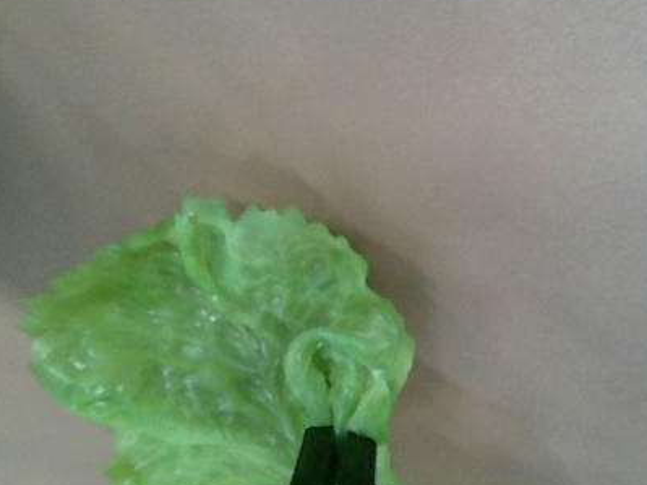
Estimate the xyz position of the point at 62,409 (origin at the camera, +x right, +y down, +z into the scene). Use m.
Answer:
(-0.080, 0.051, 0.200)

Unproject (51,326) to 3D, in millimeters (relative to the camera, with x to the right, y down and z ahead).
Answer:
(-61, 19, 147)

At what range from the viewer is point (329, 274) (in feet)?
0.44

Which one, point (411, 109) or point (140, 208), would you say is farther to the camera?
point (140, 208)

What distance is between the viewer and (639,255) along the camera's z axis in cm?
13.5

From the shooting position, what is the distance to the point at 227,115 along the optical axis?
0.15 m

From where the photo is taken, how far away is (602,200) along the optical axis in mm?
132

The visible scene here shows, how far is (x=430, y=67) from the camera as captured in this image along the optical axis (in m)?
0.13

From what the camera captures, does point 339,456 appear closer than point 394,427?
Yes

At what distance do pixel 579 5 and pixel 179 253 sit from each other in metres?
0.10

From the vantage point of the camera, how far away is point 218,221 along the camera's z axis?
0.448 ft

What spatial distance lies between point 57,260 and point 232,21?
84 millimetres

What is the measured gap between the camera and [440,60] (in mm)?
130

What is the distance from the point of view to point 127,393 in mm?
150

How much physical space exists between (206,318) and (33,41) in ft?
0.25

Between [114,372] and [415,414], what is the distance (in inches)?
2.99
